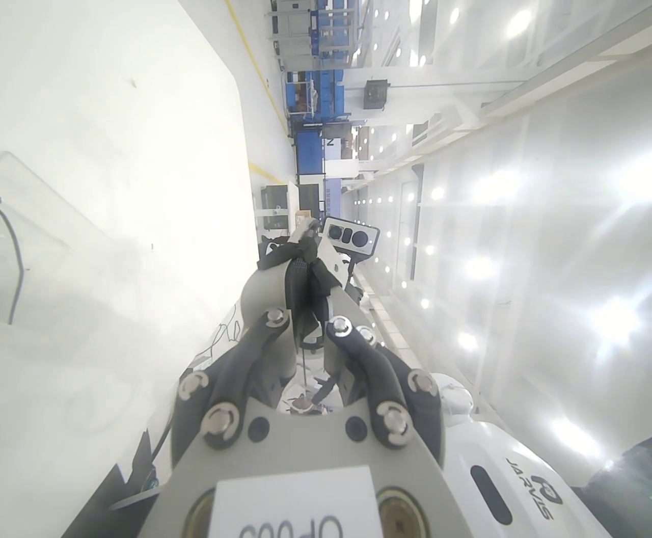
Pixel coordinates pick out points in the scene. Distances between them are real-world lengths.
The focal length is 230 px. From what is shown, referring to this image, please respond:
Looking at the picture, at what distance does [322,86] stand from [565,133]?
14.044 ft

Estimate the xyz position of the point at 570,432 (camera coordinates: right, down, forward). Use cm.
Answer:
(375.4, 241.0, 332.2)

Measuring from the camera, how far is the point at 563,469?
340.1 centimetres

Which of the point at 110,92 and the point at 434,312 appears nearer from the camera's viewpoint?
the point at 110,92

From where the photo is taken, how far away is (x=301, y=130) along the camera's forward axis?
5785mm

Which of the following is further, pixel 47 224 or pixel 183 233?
pixel 183 233

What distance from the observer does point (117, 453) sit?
0.839 ft

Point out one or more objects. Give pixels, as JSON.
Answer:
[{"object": "thin zip tie strand", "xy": [302, 356]}, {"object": "tray", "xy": [30, 203]}]

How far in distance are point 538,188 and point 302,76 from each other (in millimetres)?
4944

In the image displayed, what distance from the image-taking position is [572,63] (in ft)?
10.469

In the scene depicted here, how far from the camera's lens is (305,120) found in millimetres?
5509

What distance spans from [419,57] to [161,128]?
20.400ft

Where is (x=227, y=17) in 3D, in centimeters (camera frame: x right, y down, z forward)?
(-93.1, -269.7, 245.6)

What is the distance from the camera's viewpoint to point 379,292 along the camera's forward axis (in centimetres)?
693.0

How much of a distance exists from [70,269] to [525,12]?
6.201 metres

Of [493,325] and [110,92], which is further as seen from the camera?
[493,325]

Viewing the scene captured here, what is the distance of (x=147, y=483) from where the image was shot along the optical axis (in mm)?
659

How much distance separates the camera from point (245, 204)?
724 millimetres
